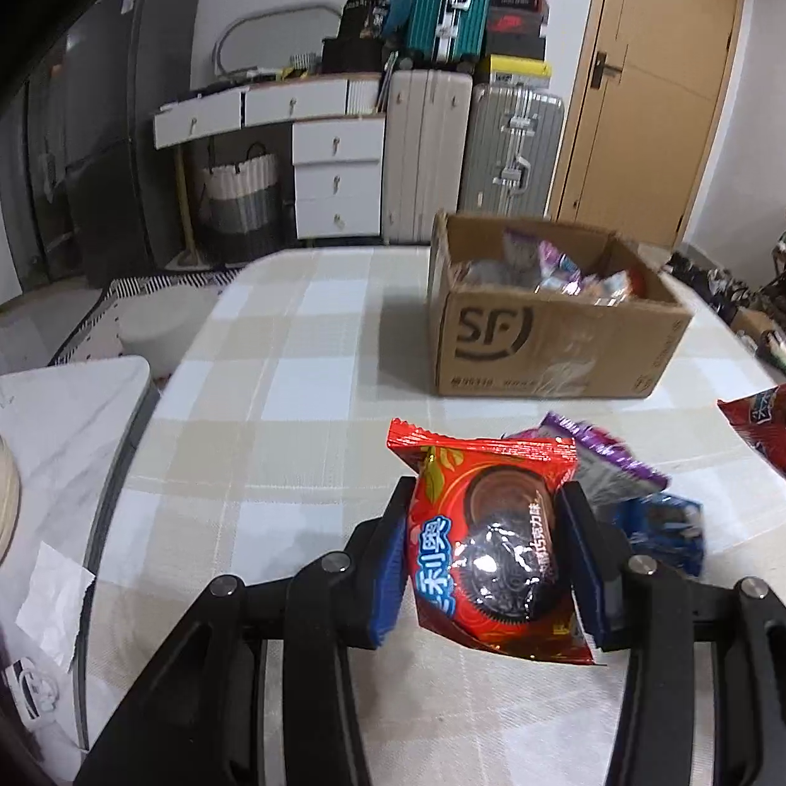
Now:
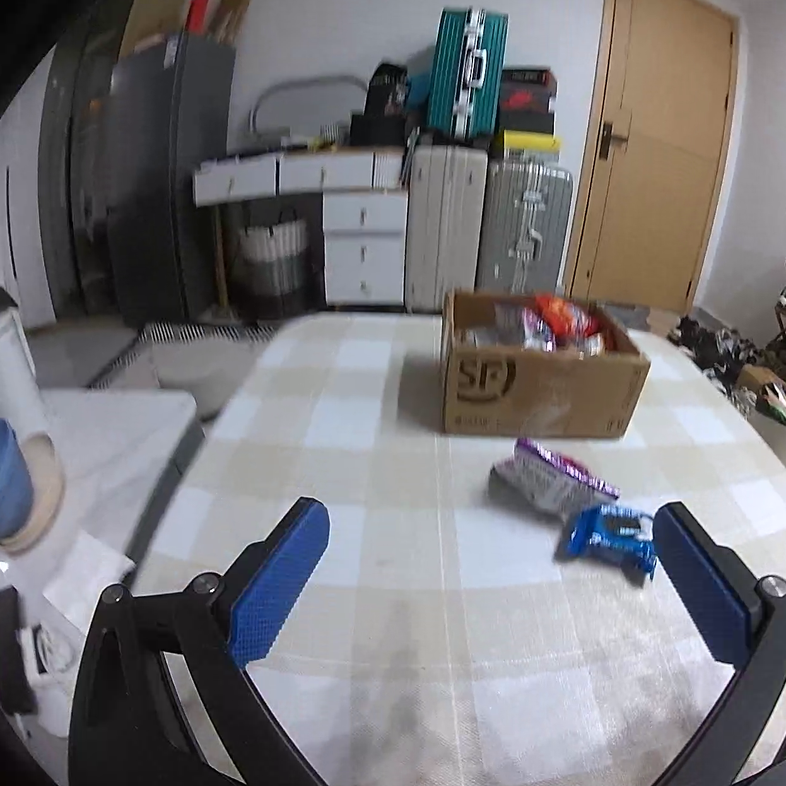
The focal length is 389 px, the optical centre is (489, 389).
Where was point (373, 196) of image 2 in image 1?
[346, 123]
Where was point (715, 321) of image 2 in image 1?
[706, 259]
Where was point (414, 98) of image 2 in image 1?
[393, 21]
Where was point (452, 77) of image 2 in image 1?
out of view
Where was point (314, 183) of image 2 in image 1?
[283, 114]
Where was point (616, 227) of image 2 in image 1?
[604, 159]
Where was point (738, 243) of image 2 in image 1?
[731, 184]
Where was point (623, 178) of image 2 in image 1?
[615, 110]
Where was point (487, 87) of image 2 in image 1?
[474, 9]
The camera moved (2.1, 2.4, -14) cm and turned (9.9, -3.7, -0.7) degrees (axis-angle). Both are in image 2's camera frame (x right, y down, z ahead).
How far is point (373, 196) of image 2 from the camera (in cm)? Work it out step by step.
Match in image 1: (346, 123)
Lens distortion: too large to triangulate
Depth ~ 167.3 cm
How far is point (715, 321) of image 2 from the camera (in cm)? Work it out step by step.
Match in image 1: (706, 259)
Lens distortion: too large to triangulate
Depth ~ 272.6 cm
